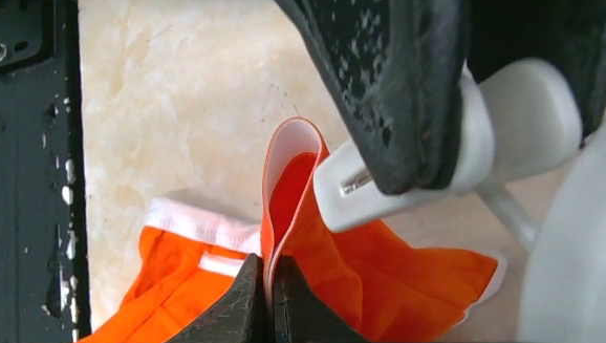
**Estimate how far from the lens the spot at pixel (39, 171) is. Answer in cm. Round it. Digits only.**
28

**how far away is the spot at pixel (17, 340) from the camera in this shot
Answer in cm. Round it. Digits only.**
25

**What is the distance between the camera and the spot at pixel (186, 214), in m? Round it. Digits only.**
0.23

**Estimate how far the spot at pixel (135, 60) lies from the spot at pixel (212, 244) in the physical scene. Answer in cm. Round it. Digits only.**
14

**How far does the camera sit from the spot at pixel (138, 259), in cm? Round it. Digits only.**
25

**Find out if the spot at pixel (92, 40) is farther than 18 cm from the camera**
yes

